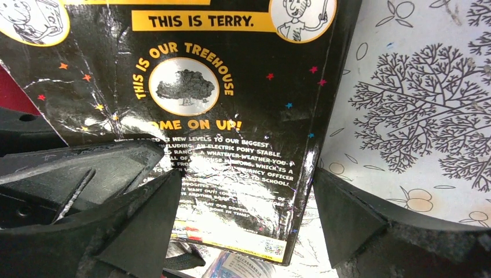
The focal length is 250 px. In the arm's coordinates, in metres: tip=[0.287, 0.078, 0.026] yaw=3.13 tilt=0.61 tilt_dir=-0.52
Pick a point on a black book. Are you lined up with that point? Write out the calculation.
Black book: at (205, 76)
Going straight down, the gripper lands at: (246, 172)
Error right in the image ≈ -0.006 m
Error up in the image ≈ 0.064 m
Image right, in the arm's axes = (cos(yaw), sin(yaw)) = (cos(3.13), sin(3.13)) = (-1.000, 0.012)
Image up, in the arm's axes = (-sin(yaw), cos(yaw)) = (-0.012, -1.000)
Move = error right × image right + error up × image up = -0.006 × (-1.000, 0.012) + 0.064 × (-0.012, -1.000) = (0.005, -0.064) m
New position = tip + move = (0.287, 0.078) + (0.005, -0.064) = (0.292, 0.014) m
Distance to move = √(0.005² + (-0.064)²) = 0.064 m
Lined up (within 0.02 m)? 0.064 ≥ 0.02, so no
